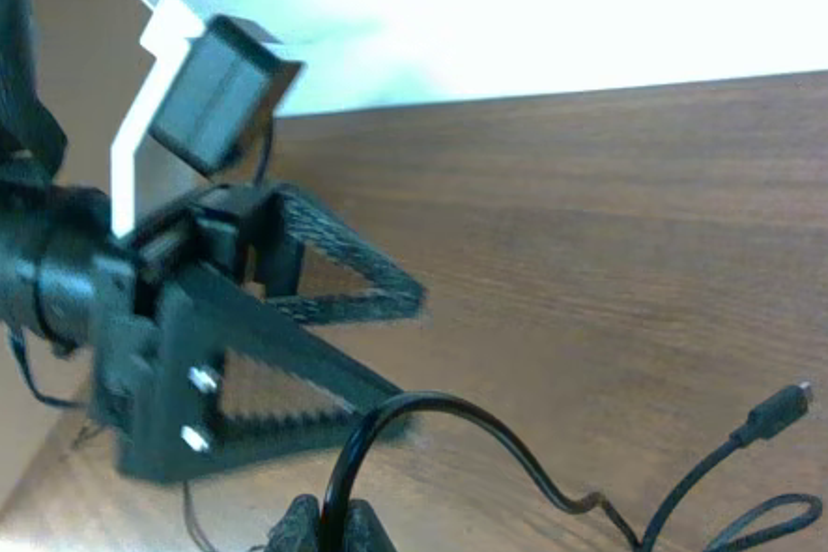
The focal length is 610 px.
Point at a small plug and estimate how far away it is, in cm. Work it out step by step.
Pixel: (774, 416)
Edges: (736, 442), (809, 390)
Span in the image = √((809 - 736)² + (442 - 390)²) = 90 px
Real span ≈ 5.2 cm
Depth = focal length · real span / span in the image = 610 · 5.2 / 90 = 35.2 cm
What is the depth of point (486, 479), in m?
0.462
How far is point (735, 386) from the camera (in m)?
0.388
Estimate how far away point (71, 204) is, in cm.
21.5
